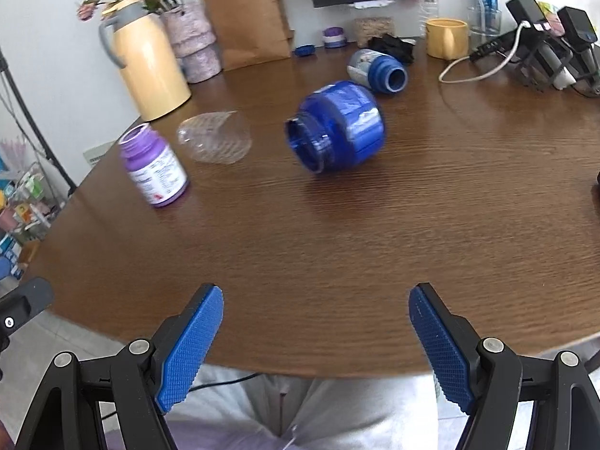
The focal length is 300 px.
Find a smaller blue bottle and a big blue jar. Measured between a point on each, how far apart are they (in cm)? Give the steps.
Smaller blue bottle: at (376, 70), depth ≈ 39.7 cm
Big blue jar: at (338, 132), depth ≈ 26.7 cm
Offset across the image ≈ 14.8 cm
Depth offset = 39.7 - 26.7 = 13.0 cm
Distance = sqrt(offset across the image^2 + depth offset^2) = sqrt(14.8^2 + 13.0^2) = 19.7 cm
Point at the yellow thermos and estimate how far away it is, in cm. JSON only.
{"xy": [146, 65], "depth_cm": 52.4}
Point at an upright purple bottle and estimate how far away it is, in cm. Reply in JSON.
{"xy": [156, 171], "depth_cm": 31.4}
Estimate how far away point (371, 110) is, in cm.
26.7
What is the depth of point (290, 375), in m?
0.182
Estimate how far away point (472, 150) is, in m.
0.303
